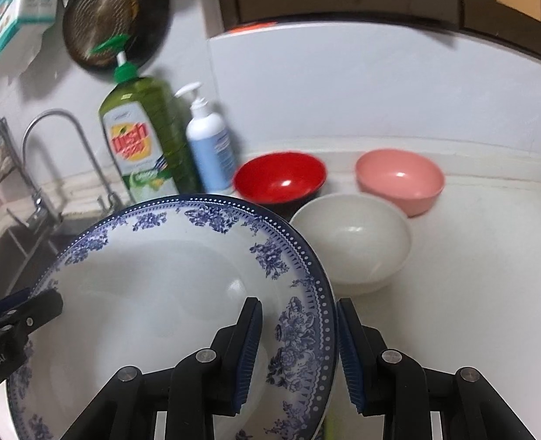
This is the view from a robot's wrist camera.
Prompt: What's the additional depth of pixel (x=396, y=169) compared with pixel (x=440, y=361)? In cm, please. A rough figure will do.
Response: 19 cm

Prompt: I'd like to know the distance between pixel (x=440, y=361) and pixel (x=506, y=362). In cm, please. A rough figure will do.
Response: 8 cm

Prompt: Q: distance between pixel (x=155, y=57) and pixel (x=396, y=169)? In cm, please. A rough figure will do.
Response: 42 cm

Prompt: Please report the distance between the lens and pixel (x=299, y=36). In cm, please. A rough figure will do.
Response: 31 cm

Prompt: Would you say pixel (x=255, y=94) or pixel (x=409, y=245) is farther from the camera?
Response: pixel (x=255, y=94)

